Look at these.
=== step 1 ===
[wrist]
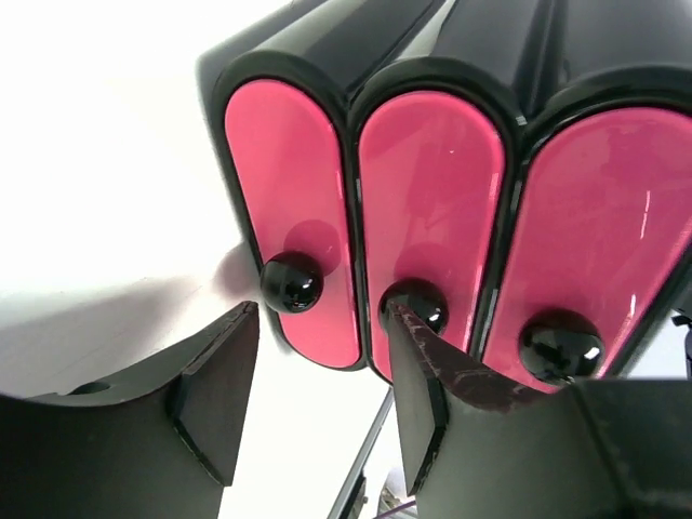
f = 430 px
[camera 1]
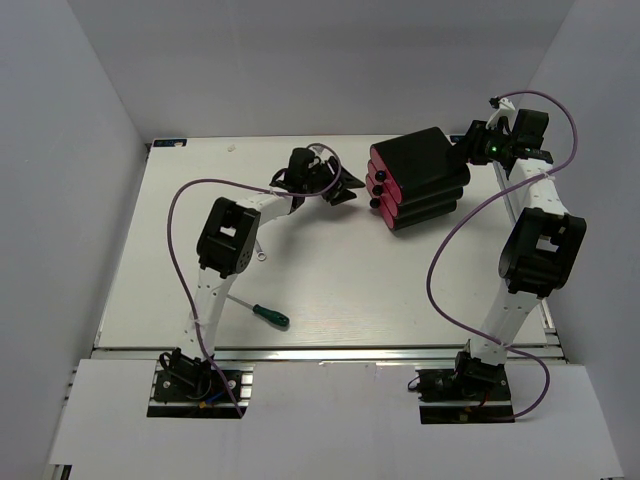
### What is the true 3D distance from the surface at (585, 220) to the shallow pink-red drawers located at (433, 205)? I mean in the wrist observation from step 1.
0.050 m.

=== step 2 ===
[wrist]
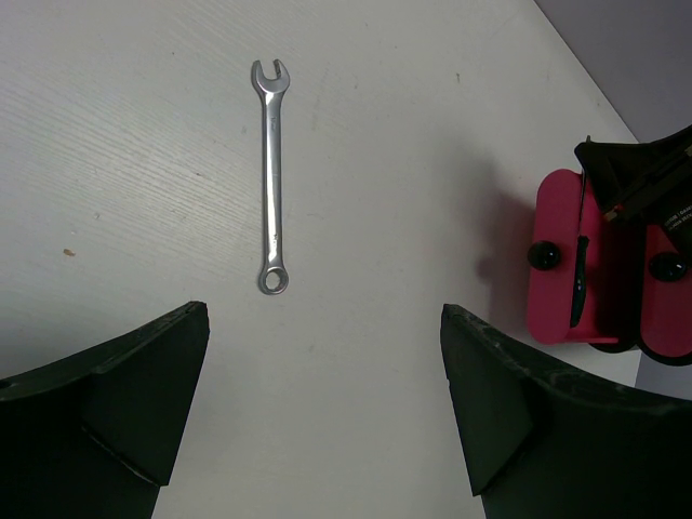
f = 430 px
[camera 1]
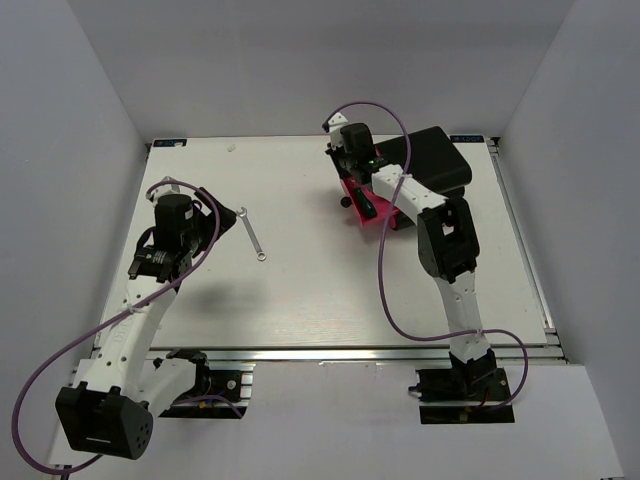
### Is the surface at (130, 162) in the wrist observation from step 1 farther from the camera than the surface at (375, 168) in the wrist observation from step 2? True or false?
False.

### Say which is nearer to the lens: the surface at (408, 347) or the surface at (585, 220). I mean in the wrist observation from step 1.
The surface at (408, 347).

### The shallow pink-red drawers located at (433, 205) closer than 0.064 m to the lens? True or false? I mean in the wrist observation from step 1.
False.

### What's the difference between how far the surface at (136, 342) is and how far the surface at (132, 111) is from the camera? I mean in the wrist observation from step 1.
0.022 m.

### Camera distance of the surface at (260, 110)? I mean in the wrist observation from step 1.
0.162 m.

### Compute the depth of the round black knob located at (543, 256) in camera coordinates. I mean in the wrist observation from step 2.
0.419 m.

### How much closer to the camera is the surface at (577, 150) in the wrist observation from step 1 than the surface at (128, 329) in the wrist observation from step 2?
0.169 m.

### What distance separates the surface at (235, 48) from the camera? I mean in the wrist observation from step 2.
0.327 m.

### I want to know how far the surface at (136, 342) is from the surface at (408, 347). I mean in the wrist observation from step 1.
0.110 m.

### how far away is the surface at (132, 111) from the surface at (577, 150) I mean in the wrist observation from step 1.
0.140 m.

